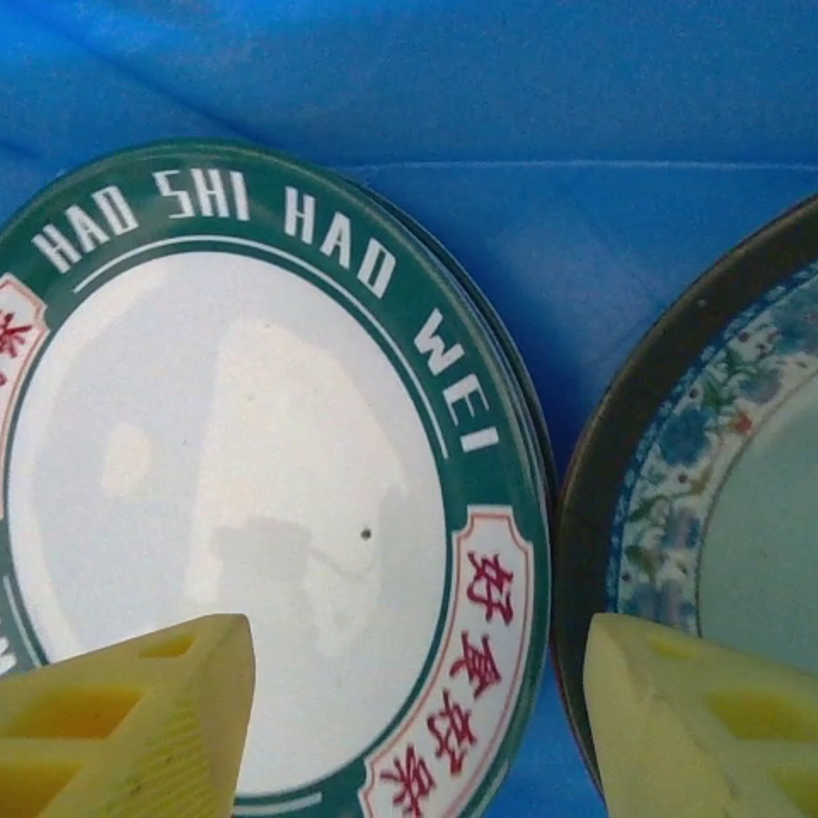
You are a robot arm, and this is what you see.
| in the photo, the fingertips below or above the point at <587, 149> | below |
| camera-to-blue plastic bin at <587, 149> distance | 13.4 cm |
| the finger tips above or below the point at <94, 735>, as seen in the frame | above |
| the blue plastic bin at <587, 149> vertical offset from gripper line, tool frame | 5.9 cm up |
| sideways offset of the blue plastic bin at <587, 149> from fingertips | 3.3 cm right |
